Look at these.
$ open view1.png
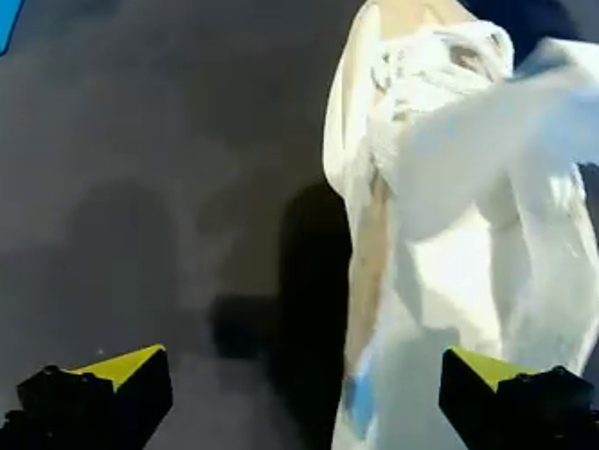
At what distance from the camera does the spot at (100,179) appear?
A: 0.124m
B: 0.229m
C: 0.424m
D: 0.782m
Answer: B
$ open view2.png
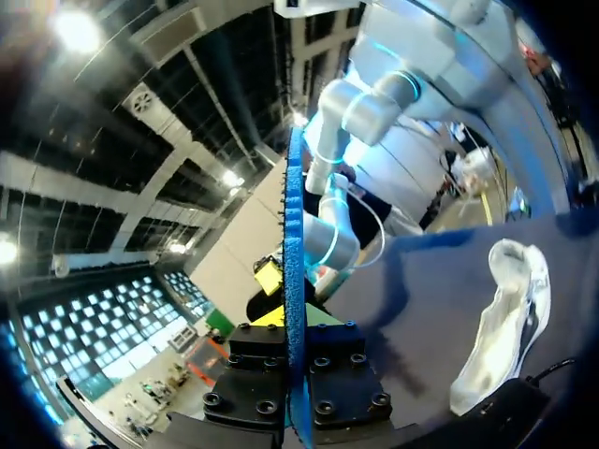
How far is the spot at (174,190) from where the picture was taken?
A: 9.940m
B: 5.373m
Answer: B
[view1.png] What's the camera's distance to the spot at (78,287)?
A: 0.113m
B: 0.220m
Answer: B
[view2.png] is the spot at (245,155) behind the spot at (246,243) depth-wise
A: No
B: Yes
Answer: B
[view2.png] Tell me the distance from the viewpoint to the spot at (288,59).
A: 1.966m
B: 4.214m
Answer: B
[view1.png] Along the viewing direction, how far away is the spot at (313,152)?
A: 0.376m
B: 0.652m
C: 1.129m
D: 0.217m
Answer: D
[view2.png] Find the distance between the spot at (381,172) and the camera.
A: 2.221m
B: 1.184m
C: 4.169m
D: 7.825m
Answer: A
